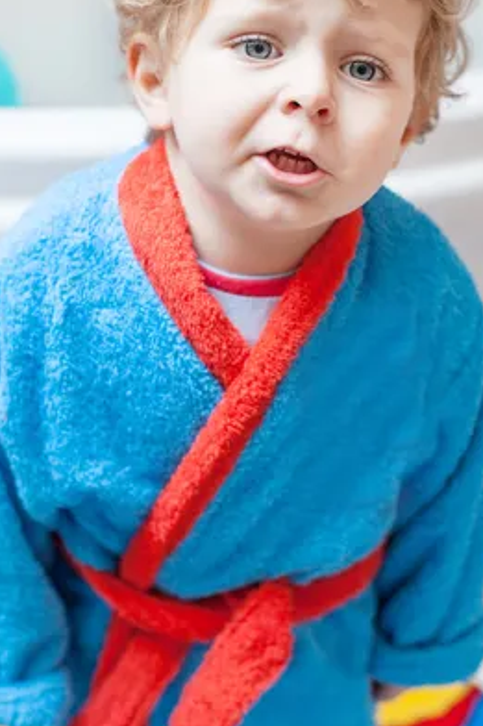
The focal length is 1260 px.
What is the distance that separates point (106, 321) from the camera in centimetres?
66

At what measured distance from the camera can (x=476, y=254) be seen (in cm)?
110

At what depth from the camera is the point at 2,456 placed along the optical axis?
698mm

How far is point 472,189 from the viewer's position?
3.45 feet

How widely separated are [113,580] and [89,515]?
0.05 m

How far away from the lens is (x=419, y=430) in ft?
2.40

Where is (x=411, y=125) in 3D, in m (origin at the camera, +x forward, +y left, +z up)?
(0.68, -0.09, 0.13)

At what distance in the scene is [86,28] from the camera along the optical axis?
5.29ft

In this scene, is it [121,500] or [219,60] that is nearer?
[219,60]

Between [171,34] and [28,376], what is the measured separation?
193 mm

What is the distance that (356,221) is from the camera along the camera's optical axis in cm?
69

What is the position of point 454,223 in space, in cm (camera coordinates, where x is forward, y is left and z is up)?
(106, -18, 12)

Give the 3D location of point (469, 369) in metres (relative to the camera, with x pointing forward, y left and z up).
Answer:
(0.74, -0.13, 0.00)

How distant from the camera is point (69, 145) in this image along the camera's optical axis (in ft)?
3.01

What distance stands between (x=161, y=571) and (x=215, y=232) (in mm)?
205

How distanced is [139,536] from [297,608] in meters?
0.11

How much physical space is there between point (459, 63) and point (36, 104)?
944 mm

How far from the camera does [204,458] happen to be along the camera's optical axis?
0.67 m

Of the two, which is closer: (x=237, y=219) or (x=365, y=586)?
(x=237, y=219)

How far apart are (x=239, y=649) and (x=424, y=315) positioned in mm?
224
